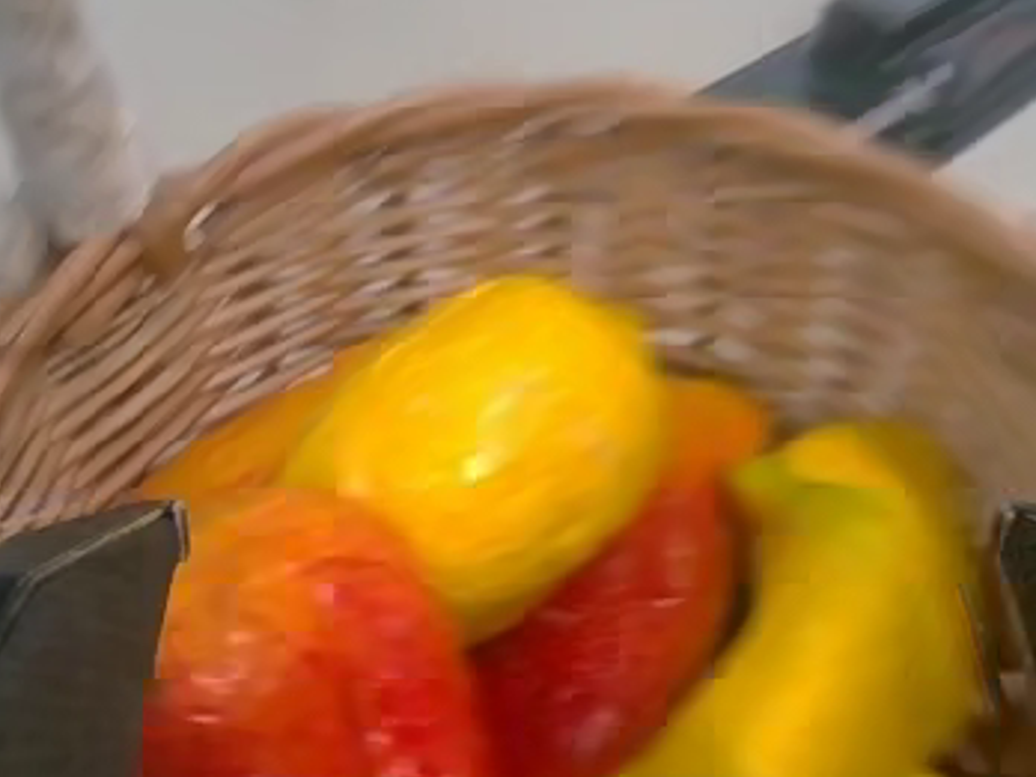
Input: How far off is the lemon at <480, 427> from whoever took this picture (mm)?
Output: 186 mm
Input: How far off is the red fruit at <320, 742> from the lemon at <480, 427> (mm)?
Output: 58 mm
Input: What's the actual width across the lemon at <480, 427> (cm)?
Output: 5.1 cm
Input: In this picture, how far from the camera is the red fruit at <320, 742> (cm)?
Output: 15.0 cm
